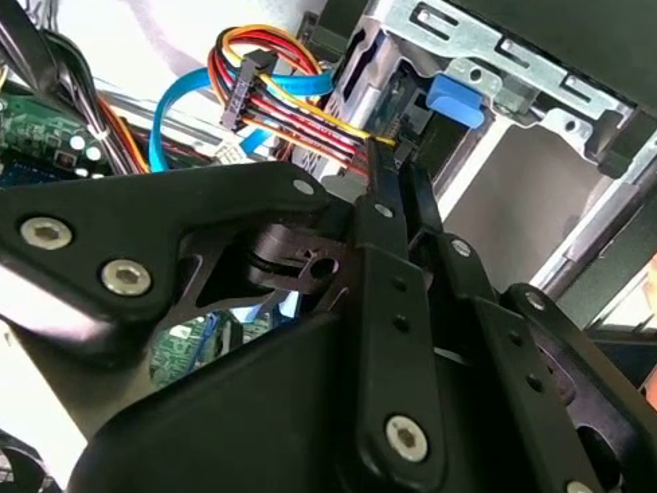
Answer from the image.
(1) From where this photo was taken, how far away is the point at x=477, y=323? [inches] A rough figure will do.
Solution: Roughly 4 in from the viewpoint.
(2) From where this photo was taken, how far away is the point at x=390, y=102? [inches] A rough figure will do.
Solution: Roughly 6 in from the viewpoint.
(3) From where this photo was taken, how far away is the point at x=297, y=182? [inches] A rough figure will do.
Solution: Roughly 4 in from the viewpoint.
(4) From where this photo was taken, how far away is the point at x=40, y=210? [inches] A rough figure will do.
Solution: Roughly 3 in from the viewpoint.
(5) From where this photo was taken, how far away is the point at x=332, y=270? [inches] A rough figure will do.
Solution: Roughly 5 in from the viewpoint.
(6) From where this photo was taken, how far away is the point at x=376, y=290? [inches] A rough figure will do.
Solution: Roughly 3 in from the viewpoint.
